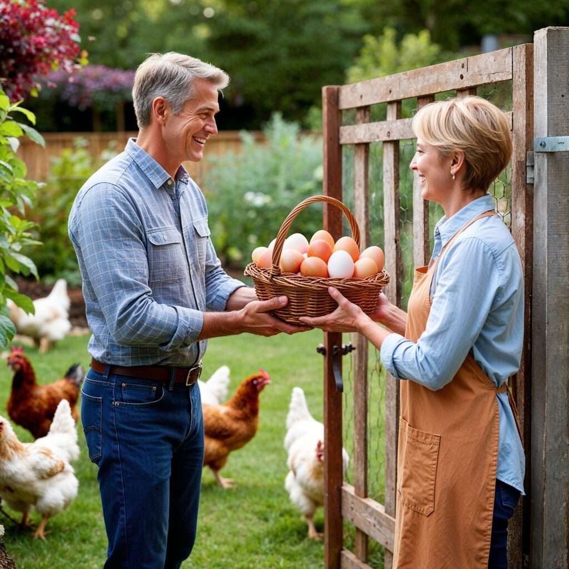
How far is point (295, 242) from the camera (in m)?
2.523
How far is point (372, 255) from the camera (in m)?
2.408
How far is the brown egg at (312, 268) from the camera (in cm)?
229.3
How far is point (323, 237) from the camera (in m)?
2.527
